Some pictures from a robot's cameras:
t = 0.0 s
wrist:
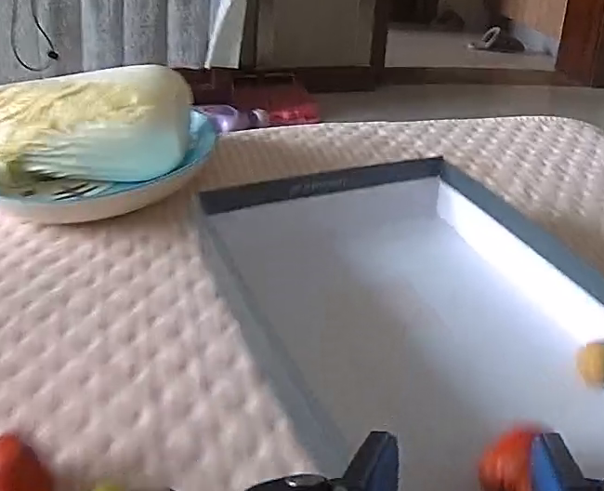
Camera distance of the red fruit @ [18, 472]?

about 0.25 m

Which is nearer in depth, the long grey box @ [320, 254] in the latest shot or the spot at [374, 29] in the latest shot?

the long grey box @ [320, 254] in the latest shot

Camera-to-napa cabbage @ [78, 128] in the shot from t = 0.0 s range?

about 0.48 m

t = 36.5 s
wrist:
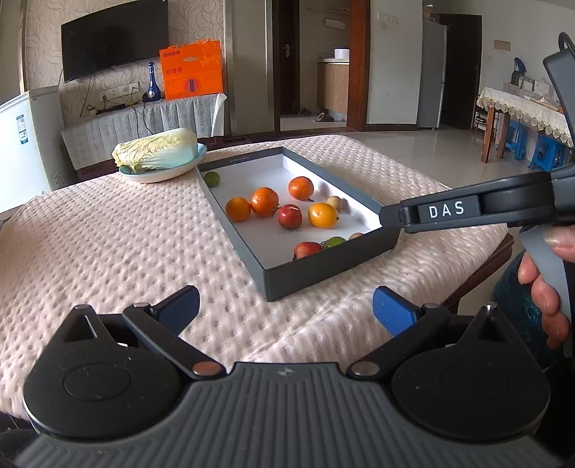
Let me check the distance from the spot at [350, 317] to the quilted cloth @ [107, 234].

about 0.36 m

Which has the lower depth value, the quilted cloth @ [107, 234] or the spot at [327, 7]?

the quilted cloth @ [107, 234]

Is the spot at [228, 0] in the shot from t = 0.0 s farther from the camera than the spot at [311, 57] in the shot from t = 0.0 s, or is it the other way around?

the spot at [311, 57] in the shot from t = 0.0 s

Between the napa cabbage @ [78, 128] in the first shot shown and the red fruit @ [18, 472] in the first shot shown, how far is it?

about 0.29 m

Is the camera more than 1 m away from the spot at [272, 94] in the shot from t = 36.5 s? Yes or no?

yes

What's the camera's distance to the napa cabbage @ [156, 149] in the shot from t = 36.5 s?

about 0.49 m

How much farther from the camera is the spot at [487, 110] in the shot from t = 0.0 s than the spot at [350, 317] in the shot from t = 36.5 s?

2.15 m

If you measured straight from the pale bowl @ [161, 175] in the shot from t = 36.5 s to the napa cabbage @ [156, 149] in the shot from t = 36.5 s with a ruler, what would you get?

about 0.07 m

